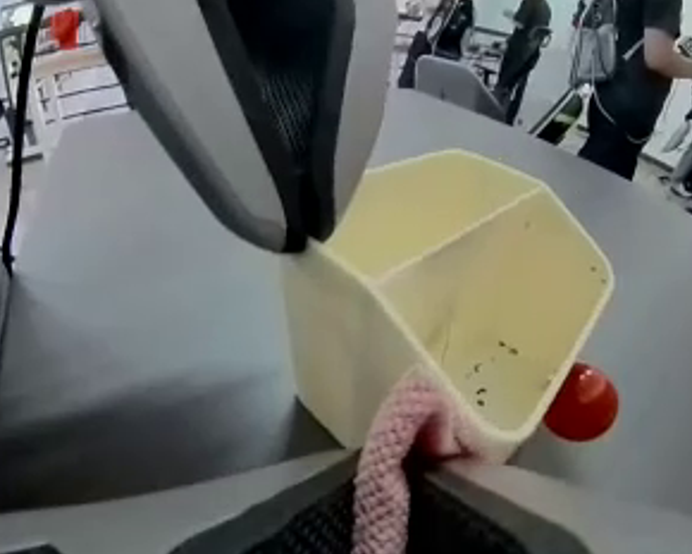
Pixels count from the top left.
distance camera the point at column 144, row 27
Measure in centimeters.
approximately 6.5cm

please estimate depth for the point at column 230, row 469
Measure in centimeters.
approximately 15.0cm

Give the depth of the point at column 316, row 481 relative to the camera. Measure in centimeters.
approximately 8.0cm

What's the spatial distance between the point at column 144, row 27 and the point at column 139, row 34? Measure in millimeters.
approximately 2mm

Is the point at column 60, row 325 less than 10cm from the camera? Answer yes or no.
no

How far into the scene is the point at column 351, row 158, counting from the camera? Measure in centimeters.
approximately 9.9cm

